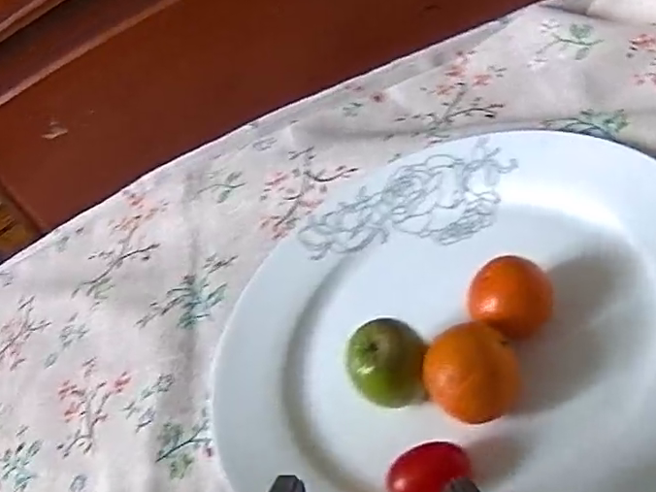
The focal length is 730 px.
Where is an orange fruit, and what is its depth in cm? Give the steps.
Location: (471, 375)
Edge pixels: (448, 329), (493, 418)
Apparent span = sqrt((493 - 448)^2 + (418 - 329)^2) = 100 px
Actual span ≈ 3.1 cm
Depth = focal length * actual span / apparent span = 730 * 3.1 / 100 = 22.6 cm
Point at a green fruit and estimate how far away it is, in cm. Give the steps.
Location: (384, 352)
Edge pixels: (380, 405), (388, 318)
Apparent span = sqrt((388 - 380)^2 + (405 - 318)^2) = 87 px
Actual span ≈ 2.9 cm
Depth = focal length * actual span / apparent span = 730 * 2.9 / 87 = 24.3 cm
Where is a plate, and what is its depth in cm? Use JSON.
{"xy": [632, 378], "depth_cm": 22.4}
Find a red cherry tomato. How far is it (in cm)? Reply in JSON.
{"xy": [416, 479], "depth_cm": 21.9}
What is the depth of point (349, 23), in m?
0.364
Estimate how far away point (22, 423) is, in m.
0.351
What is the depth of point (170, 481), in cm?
28.5
